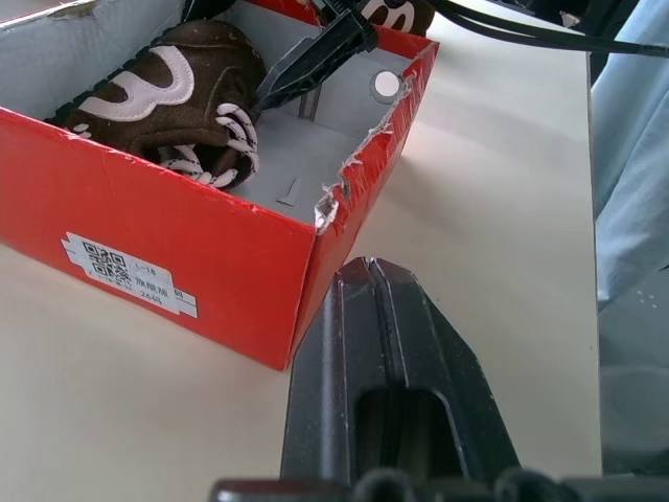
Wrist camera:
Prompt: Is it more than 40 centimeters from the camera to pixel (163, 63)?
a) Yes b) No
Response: b

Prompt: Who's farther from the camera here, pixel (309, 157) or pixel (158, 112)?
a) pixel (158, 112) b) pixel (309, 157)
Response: b

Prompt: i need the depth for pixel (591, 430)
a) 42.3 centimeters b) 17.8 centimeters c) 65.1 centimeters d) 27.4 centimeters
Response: b

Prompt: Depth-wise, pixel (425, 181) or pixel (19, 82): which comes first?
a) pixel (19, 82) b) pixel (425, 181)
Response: a

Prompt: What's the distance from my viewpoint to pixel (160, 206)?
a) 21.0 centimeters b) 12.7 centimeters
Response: b

